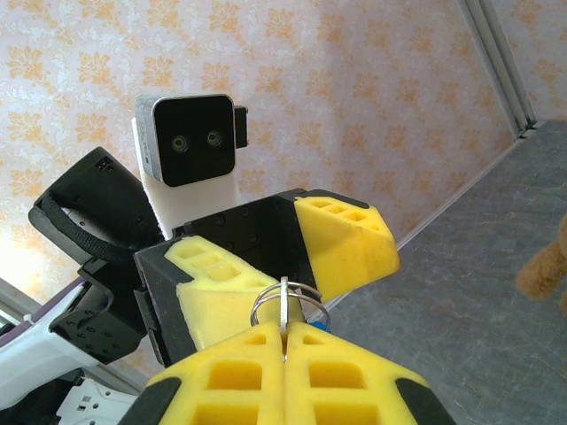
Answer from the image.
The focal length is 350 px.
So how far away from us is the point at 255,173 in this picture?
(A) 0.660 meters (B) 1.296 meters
A
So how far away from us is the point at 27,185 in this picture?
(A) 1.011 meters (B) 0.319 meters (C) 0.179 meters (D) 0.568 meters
D
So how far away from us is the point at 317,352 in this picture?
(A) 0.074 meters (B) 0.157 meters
A
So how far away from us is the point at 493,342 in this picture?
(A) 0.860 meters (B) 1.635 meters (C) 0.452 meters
C
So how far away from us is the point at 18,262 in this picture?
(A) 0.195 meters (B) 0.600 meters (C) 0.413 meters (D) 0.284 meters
B
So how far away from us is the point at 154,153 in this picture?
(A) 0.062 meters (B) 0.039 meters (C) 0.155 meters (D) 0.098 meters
C
